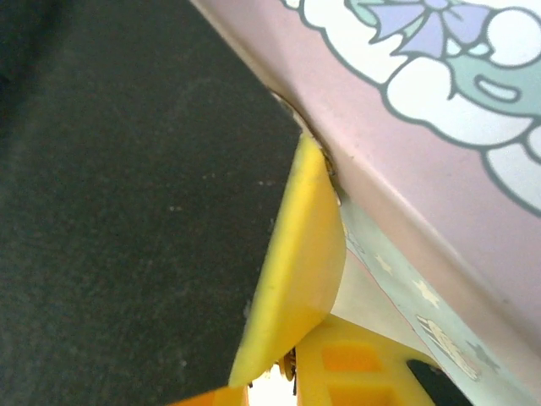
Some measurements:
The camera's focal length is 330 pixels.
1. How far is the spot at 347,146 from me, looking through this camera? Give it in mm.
55 mm.
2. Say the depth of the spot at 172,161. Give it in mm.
Depth: 39 mm.
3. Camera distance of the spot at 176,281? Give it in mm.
Maybe 40 mm.
